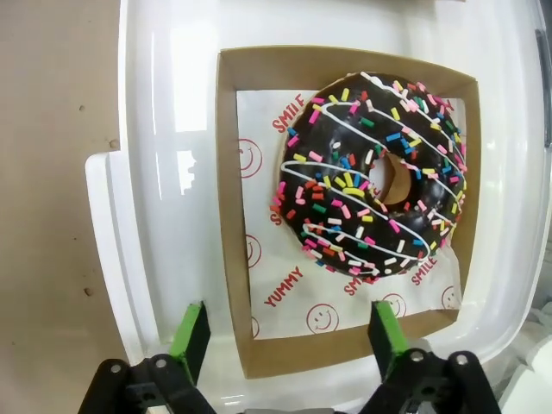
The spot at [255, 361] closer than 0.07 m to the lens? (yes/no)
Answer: No.
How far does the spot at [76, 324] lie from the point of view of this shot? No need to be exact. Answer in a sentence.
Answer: The spot at [76, 324] has a depth from the camera of 0.14 m.
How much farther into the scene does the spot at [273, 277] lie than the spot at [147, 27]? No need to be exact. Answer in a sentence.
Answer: The spot at [273, 277] is more remote from the camera than the spot at [147, 27] by 0.04 m.
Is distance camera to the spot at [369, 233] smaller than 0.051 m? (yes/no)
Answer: No.
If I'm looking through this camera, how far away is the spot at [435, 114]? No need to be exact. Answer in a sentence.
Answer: The spot at [435, 114] is at a depth of 0.12 m.
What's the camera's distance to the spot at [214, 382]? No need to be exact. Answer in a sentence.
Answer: The distance between the lens and the spot at [214, 382] is 0.17 m.
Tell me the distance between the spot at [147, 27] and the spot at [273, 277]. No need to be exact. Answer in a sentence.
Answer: The distance from the spot at [147, 27] to the spot at [273, 277] is 0.14 m.
